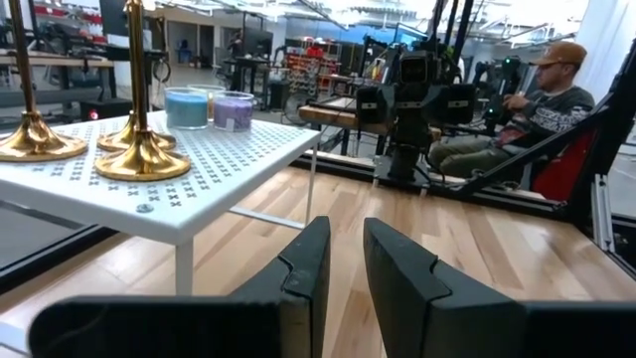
How far above or below the gripper's pointing line is the purple candle seen at (233,102) in the wrist camera image? In centimeters, please.

Up: 1.1 cm.

need to line the fingers up with the candle stick holder seen at (34,144), which way, left or right?
A) left B) right

A

Sideways adjustment for the purple candle seen at (233,102)?
A) right: 12.2 cm B) left: 12.2 cm

B

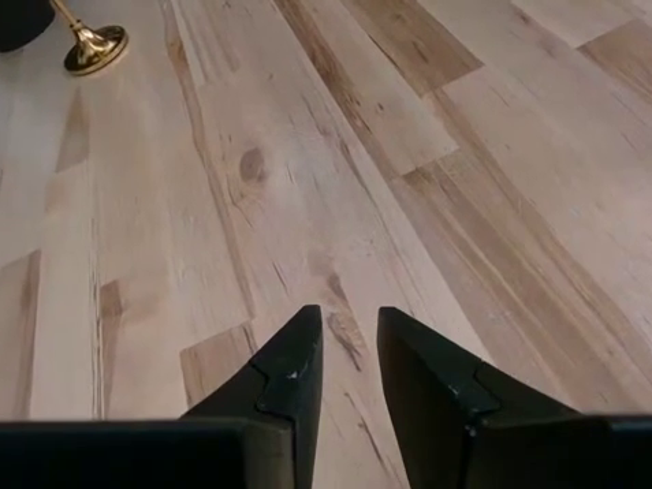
How far above or below the gripper's pointing line is the candle stick holder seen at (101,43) in the wrist camera image?
A) down: 9.4 cm B) up: 9.4 cm

B

need to line the fingers up with the candle stick holder, which way, left or right?
A) left B) right

A

